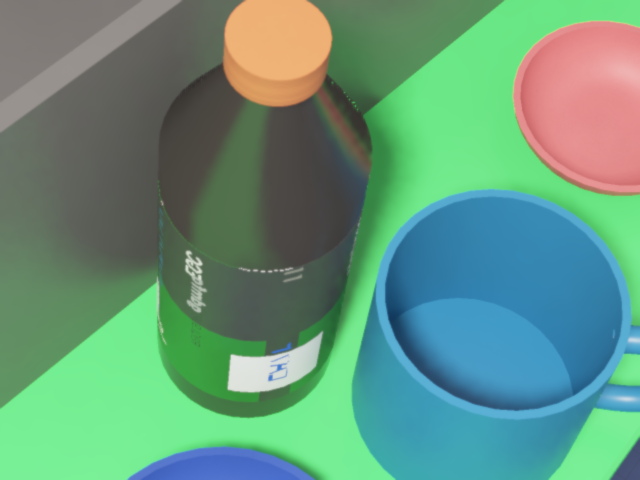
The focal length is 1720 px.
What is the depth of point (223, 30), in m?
0.551
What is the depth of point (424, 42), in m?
0.700
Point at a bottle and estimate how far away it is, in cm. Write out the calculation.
Position in the image: (258, 214)
Edges: (158, 207), (362, 210)
Apparent span = sqrt((362 - 158)^2 + (210 - 207)^2) = 204 px
Actual span: about 6.5 cm
Depth = focal length * actual span / apparent span = 1720 * 6.5 / 204 = 54.8 cm
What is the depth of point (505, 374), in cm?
64.8
